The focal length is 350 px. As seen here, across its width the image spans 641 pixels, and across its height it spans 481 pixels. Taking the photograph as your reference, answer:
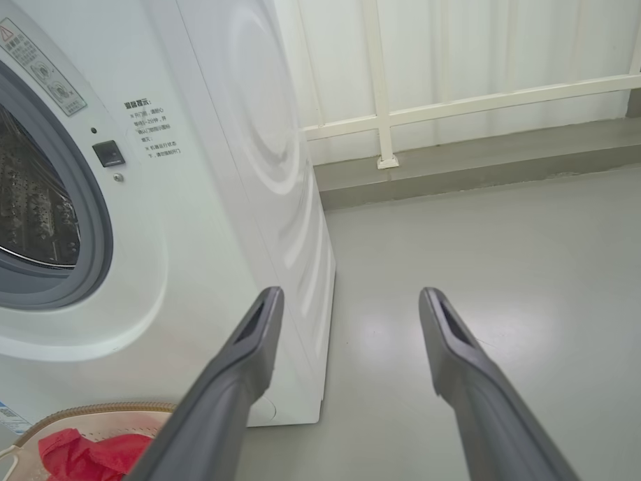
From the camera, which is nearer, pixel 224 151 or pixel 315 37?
pixel 224 151

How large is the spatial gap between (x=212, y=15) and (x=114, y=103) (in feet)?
0.464

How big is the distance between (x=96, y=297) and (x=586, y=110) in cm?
160.3

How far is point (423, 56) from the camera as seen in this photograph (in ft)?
3.912

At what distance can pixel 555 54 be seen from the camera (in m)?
1.125

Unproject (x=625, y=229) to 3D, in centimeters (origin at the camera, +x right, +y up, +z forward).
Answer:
(78.7, 3.1, 83.3)

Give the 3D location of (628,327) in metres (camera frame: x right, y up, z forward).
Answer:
(0.582, -0.163, 0.595)

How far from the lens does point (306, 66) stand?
48.94 inches

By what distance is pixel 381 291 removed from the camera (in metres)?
0.850

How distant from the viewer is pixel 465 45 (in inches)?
45.58

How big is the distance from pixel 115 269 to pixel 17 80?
0.687 ft

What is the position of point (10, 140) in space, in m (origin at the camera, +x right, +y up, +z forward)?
(-0.628, 0.202, 0.724)

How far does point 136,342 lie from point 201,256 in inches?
7.40

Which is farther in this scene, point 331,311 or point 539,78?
point 539,78

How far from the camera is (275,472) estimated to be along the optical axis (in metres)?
0.521

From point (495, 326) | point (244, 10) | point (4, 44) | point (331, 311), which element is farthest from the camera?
point (331, 311)

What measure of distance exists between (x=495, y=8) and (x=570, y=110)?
484mm

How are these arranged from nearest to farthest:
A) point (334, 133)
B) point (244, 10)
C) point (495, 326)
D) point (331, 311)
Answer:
point (244, 10)
point (495, 326)
point (331, 311)
point (334, 133)

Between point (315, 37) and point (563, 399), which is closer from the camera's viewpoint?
point (563, 399)

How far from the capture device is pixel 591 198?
993mm

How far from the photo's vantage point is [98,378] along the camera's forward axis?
0.519 meters

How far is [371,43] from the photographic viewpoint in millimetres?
1134

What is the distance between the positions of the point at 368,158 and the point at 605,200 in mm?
813
